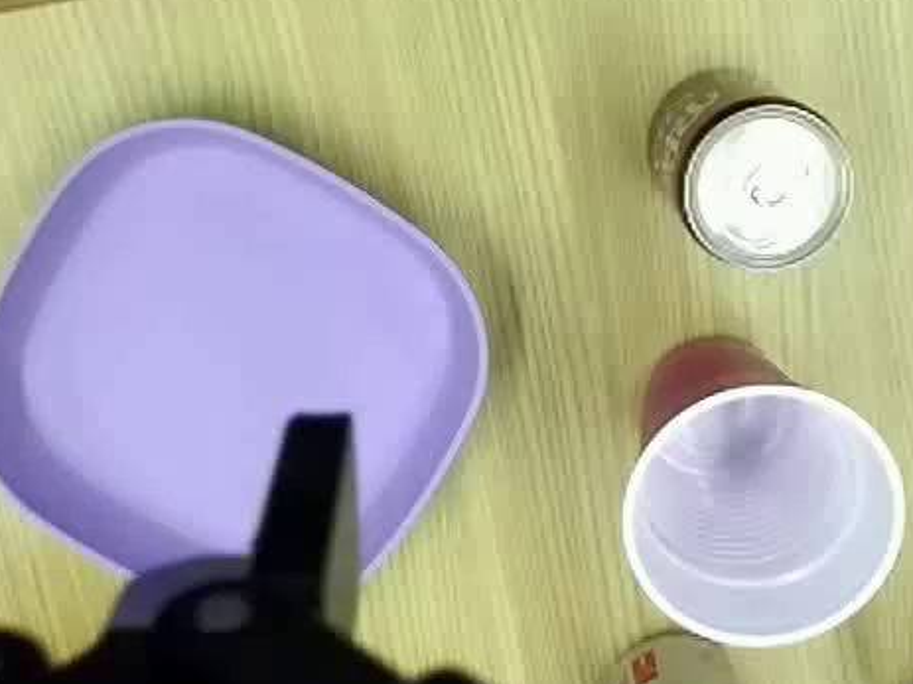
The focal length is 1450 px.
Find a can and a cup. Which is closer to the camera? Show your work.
Can: pixel (746, 152), depth ≈ 45.6 cm
Cup: pixel (764, 511), depth ≈ 54.9 cm
Comparison: 45.6 < 54.9
Closer: can
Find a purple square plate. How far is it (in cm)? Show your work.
Position in the image: (229, 300)
Endpoints: (22, 250), (429, 495)
Span in the image = √((429 − 22)² + (495 − 250)²) = 475 px
True span ≈ 18.6 cm
Depth = focal length × true span / span in the image = 1450 × 18.6 / 475 = 56.8 cm
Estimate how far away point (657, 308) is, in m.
0.583
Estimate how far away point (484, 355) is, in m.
0.554
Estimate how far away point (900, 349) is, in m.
0.585
